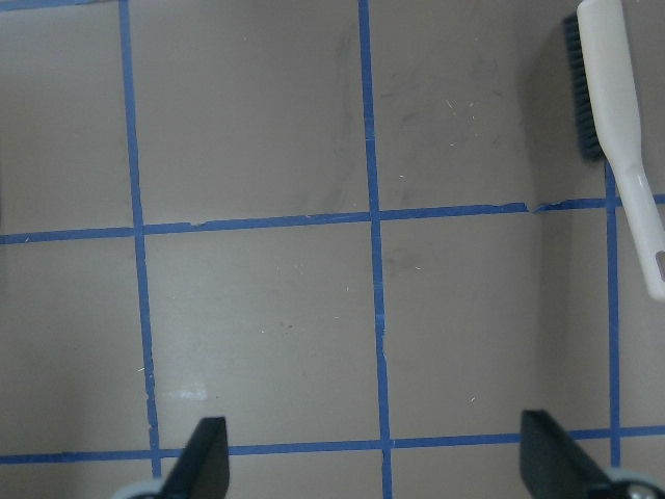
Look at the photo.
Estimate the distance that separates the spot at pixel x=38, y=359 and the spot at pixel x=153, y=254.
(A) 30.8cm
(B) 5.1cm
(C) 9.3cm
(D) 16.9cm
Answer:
(D)
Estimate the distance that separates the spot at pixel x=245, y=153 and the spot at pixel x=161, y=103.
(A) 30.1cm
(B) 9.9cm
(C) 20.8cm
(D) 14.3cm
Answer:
(B)
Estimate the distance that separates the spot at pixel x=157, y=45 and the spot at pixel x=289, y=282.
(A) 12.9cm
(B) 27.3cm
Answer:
(B)
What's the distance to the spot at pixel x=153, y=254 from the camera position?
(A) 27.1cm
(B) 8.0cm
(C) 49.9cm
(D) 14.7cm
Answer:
(C)
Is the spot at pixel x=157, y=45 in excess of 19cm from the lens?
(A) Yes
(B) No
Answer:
(A)
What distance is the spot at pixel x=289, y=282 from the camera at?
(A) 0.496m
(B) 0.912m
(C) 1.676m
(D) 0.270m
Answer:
(A)
